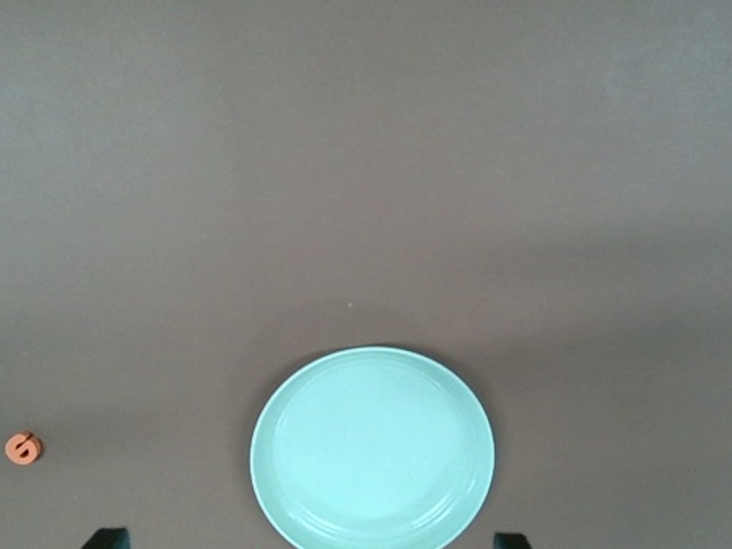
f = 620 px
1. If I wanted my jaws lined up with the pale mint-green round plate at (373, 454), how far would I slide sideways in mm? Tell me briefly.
28 mm right.
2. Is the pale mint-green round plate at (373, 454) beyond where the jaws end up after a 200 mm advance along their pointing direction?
yes
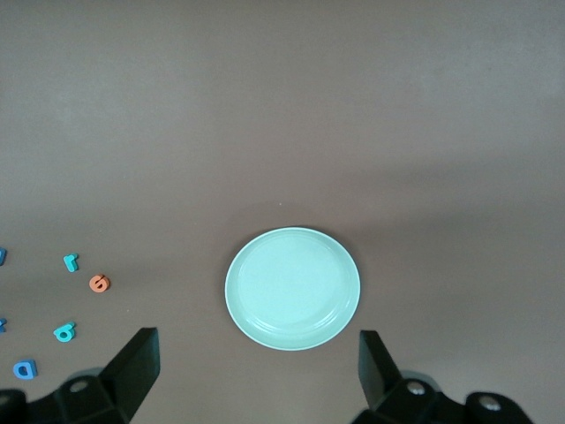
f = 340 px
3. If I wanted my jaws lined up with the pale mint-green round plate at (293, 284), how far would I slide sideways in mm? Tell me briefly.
28 mm right.
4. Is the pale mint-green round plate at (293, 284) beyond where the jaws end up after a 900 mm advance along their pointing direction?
no
